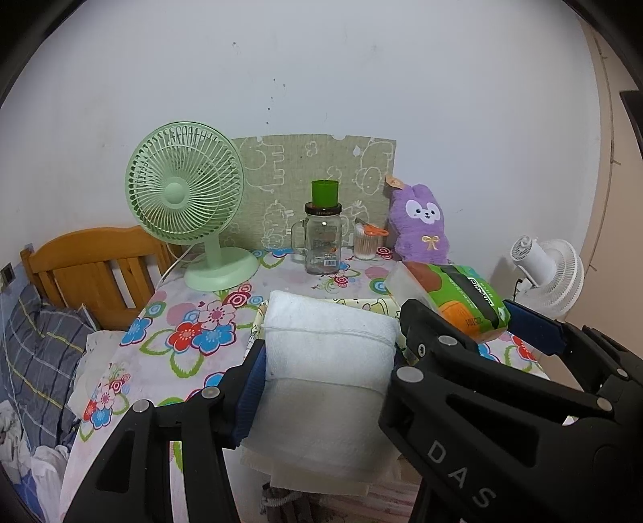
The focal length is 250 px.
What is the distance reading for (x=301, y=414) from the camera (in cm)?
8.0

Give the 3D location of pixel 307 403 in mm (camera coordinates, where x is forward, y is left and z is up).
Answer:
(82, 6, -44)

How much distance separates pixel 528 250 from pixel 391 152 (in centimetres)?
47.2

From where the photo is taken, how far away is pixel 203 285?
458 millimetres

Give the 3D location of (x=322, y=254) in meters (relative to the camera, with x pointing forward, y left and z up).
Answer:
(0.484, 0.003, 0.053)

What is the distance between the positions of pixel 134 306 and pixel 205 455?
2.818ft

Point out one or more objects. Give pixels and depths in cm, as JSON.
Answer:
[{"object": "folded white terry towel", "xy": [328, 342], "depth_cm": 9.7}]

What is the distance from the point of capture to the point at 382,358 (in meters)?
0.094

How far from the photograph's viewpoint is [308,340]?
0.098 meters

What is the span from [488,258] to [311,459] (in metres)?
0.861

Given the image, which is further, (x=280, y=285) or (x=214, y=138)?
(x=280, y=285)

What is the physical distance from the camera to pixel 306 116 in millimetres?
465

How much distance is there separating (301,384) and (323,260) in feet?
1.350

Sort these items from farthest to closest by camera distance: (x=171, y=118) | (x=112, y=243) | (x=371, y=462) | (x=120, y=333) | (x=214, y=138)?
(x=112, y=243)
(x=120, y=333)
(x=171, y=118)
(x=214, y=138)
(x=371, y=462)

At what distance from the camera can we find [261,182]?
53.7 cm

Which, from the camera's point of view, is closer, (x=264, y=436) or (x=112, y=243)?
(x=264, y=436)

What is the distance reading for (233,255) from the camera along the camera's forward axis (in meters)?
0.538

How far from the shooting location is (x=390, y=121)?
0.480m
